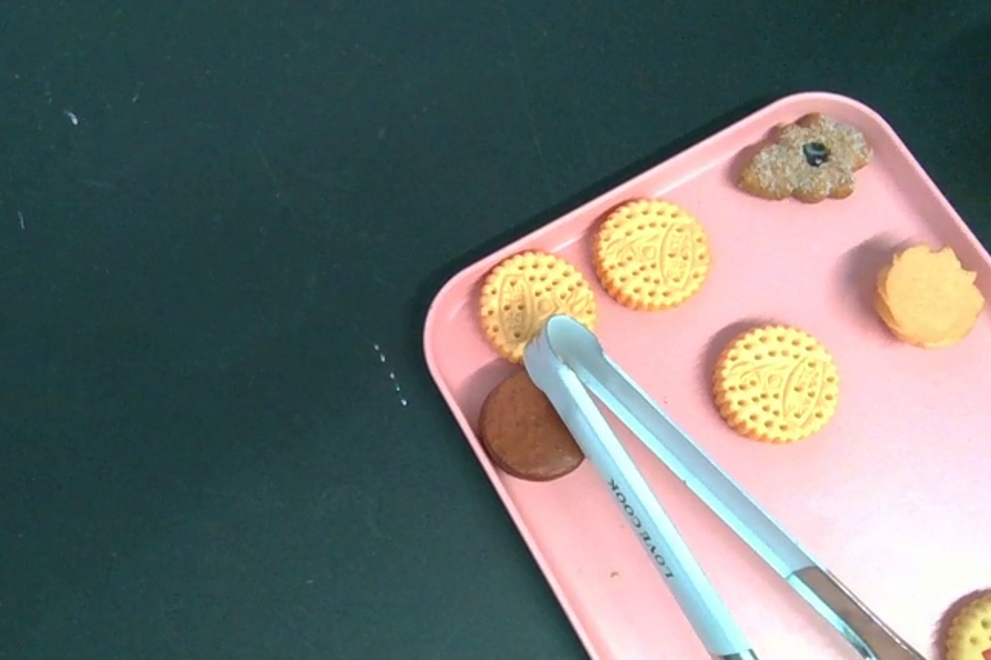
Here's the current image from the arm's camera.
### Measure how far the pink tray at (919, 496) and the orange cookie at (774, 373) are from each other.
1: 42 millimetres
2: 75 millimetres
2

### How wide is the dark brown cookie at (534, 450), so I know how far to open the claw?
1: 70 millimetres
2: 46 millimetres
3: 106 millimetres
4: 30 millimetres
4

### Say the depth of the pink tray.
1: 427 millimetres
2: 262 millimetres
2

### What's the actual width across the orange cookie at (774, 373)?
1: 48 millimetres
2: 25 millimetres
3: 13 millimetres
1

